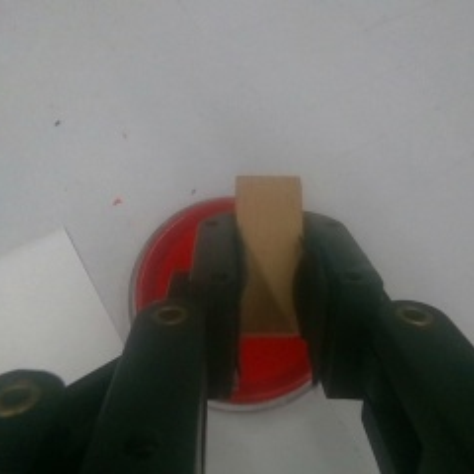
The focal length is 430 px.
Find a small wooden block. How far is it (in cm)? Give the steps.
Position in the image: (269, 194)
Endpoints: (268, 176), (268, 334)
Size in the image = 334 − 176 = 158 px
Physical size ≈ 3.6 cm
Distance from the camera = focal length × physical size ÷ size in the image = 430 × 3.6 ÷ 158 = 9.8 cm
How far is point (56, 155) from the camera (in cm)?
18.8
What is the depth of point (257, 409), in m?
0.153
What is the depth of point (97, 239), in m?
0.174
